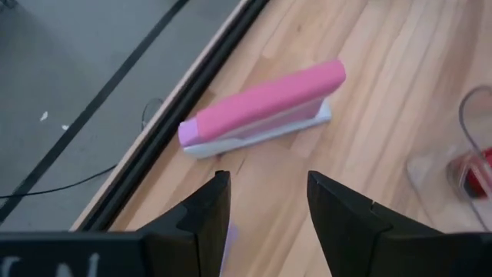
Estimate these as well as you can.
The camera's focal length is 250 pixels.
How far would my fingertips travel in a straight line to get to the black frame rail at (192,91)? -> 226 mm
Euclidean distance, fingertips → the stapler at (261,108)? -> 129 mm
